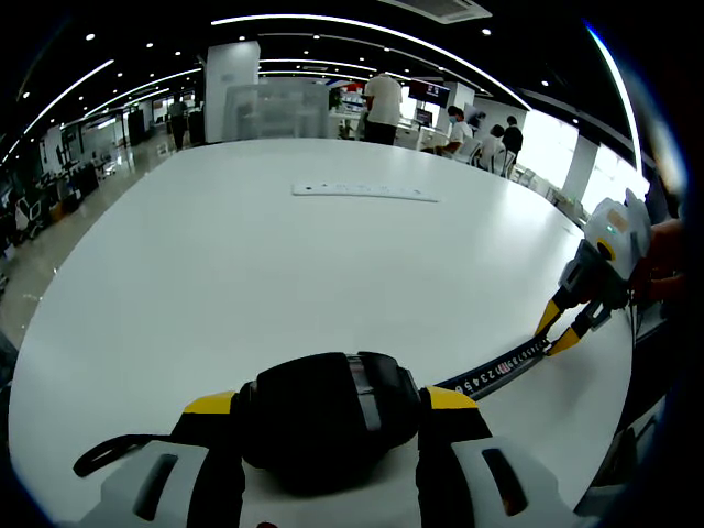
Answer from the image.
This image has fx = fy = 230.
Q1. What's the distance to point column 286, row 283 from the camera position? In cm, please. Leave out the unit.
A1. 22.2

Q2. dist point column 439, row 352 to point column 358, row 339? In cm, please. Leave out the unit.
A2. 7.3

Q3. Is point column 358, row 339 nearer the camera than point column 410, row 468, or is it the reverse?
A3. point column 410, row 468

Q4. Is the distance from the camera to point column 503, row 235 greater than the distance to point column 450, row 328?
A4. yes

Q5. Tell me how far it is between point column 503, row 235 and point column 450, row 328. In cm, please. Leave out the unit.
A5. 32.5

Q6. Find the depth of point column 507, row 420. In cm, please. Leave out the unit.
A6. 13.2

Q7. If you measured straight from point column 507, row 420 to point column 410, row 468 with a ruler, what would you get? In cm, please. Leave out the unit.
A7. 9.9

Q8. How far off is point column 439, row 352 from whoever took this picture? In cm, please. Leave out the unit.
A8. 18.3

